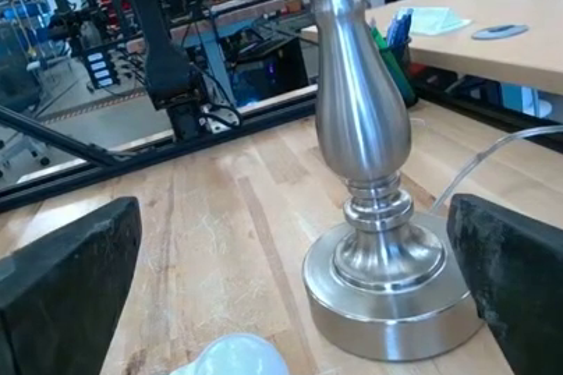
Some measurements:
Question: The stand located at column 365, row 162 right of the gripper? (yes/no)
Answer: Yes

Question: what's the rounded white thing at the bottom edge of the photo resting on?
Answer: It's resting on the wooden tabletop.

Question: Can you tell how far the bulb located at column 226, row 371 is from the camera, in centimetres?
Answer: 24 centimetres

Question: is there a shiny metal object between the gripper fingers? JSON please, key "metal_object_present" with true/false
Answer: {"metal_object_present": true}

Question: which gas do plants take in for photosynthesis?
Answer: Plants take in carbon dioxide for photosynthesis.

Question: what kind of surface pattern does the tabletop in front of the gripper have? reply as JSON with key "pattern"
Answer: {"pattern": "wood grain"}

